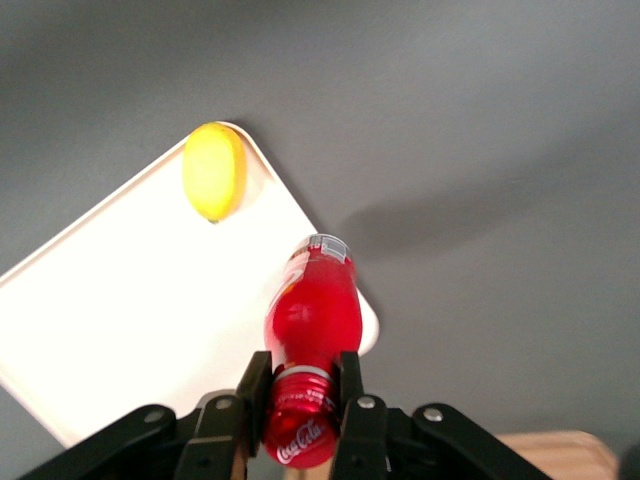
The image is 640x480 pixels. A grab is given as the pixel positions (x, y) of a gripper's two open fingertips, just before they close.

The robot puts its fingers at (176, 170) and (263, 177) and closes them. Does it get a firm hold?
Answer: Yes

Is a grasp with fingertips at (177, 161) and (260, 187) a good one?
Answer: Yes

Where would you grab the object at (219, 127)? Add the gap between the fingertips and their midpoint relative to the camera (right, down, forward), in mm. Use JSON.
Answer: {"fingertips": [[177, 164], [261, 180]], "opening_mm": 69, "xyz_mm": [-87, -56, 318]}

